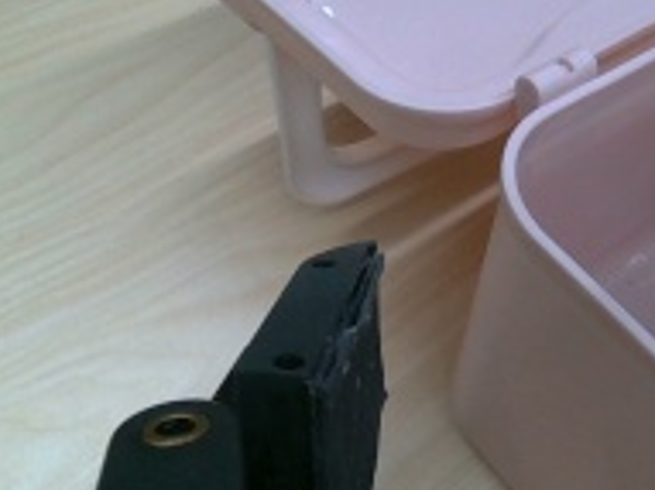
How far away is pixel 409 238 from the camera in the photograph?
0.977 feet

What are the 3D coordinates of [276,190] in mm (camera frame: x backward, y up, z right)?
(-311, 22, -19)

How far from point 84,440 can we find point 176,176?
110 mm

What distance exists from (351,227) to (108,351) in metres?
0.098

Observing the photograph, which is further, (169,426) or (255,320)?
(255,320)

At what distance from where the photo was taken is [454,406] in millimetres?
245

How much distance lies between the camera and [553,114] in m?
0.163

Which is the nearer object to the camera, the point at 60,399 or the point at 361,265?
the point at 361,265

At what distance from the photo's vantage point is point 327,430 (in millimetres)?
76

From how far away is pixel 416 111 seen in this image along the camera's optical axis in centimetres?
17.9

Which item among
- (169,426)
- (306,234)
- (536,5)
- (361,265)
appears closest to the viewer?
(169,426)

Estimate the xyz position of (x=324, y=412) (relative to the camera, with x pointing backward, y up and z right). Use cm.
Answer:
(-7.5, -1.7, 0.0)

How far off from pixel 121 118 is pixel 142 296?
0.088 metres

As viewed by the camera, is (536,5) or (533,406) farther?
(536,5)

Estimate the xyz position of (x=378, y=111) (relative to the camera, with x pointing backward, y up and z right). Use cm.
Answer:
(-18.5, 3.3, 1.3)

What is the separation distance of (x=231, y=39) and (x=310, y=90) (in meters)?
0.133

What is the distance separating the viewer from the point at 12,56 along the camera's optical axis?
1.156ft

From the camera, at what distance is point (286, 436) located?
0.249 ft

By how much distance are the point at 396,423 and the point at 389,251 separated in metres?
0.071

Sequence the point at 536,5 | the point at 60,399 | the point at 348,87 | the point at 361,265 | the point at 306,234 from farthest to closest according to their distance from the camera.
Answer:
the point at 306,234 → the point at 60,399 → the point at 536,5 → the point at 348,87 → the point at 361,265

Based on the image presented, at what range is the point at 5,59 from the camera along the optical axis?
35.1cm

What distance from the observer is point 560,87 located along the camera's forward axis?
6.58 inches
